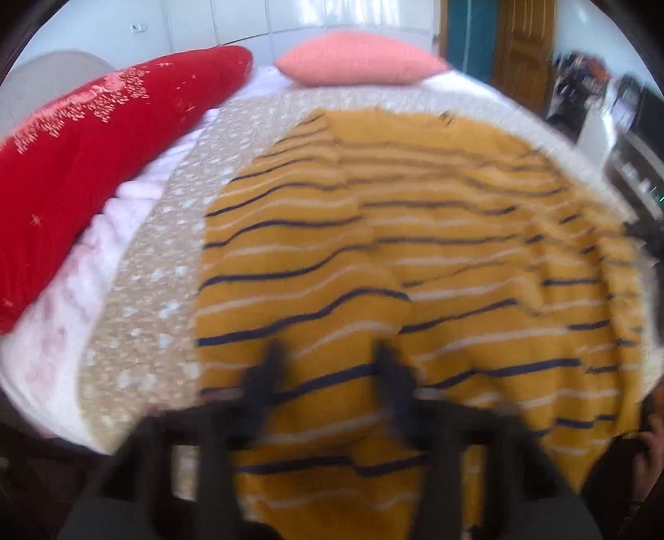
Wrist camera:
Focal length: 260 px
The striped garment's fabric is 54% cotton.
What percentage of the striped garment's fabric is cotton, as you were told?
54%

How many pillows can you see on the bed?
Two pillows

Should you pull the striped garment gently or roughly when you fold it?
Gently

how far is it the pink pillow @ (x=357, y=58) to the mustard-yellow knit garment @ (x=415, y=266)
Roughly 534 millimetres.

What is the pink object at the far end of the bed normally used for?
Resting the head

